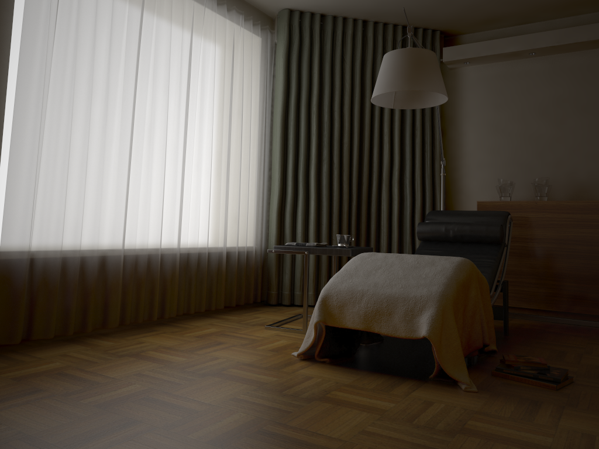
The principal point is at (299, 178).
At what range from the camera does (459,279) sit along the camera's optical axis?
2.38m

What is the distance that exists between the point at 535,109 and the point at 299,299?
2.56 metres

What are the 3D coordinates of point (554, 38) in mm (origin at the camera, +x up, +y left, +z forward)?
(1130, -2064, 4176)

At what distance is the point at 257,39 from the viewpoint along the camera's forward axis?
13.9ft

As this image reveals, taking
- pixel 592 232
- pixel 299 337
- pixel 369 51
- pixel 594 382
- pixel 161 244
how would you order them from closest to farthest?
1. pixel 594 382
2. pixel 299 337
3. pixel 161 244
4. pixel 592 232
5. pixel 369 51

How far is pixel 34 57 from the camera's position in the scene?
8.54ft

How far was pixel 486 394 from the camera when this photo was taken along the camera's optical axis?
205 cm

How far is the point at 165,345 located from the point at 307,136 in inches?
85.6

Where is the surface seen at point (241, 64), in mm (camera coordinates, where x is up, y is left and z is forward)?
(890, 454, 4030)

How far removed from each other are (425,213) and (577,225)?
3.91 feet

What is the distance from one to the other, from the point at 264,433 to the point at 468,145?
3670mm

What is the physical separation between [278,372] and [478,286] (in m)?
1.08

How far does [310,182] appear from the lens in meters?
4.29

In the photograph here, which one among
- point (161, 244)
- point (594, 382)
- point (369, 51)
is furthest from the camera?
point (369, 51)

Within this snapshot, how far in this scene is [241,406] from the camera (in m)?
1.83

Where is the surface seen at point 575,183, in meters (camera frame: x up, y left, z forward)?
(-0.05, -2.24, 4.20)

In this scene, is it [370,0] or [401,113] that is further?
[401,113]

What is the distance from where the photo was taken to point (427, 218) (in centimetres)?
378

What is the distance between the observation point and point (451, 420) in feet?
5.75

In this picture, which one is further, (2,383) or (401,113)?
(401,113)

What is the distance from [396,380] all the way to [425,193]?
255 cm

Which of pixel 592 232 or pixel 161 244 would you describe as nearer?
pixel 161 244

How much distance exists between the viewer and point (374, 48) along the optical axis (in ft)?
15.1
